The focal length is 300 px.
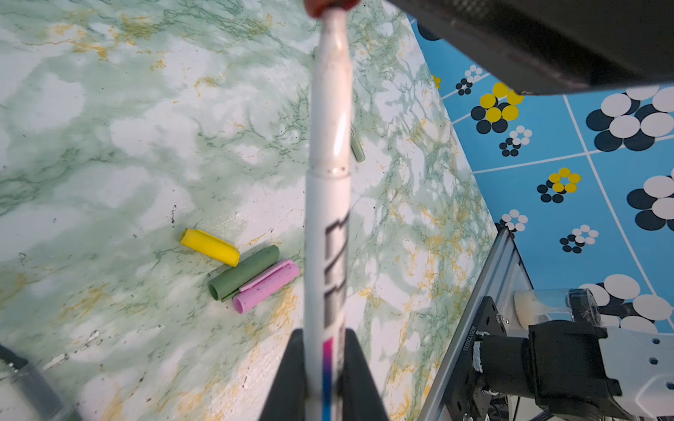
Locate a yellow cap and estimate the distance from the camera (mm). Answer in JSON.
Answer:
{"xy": [209, 247], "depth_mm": 204}

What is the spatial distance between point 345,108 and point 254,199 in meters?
0.203

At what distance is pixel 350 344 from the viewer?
89 millimetres

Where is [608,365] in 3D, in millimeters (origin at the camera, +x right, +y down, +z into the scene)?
(273, 144, 335)

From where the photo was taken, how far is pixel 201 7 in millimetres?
241

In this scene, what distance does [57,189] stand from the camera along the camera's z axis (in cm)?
15.9

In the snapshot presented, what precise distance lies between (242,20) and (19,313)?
26.5 cm

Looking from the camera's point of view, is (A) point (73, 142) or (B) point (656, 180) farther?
(B) point (656, 180)

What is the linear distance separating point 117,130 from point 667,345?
50.5 cm

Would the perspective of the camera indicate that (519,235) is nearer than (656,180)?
No

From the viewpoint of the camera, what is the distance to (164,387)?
0.597 ft

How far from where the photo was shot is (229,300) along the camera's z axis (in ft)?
0.716

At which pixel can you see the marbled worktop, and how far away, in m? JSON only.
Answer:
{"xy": [16, 121], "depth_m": 0.150}

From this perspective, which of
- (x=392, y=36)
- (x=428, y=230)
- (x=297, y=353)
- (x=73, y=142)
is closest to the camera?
(x=297, y=353)

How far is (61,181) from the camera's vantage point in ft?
0.525

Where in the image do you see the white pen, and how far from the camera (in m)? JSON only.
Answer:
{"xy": [327, 203], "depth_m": 0.060}

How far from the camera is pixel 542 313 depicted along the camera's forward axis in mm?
553

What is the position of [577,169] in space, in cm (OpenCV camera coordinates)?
(43.5, -7.3, 55.9)

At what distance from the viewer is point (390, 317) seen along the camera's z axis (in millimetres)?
339

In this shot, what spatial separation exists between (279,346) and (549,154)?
0.590 metres
